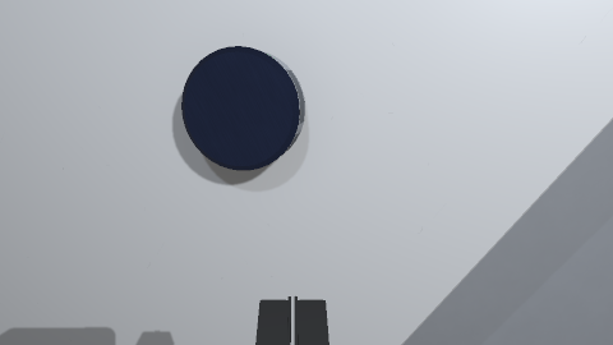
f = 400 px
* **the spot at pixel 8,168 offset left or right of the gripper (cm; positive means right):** -25.4
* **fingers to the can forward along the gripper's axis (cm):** 18.2
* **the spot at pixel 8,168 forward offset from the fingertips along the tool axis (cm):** 23.3
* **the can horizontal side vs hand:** left
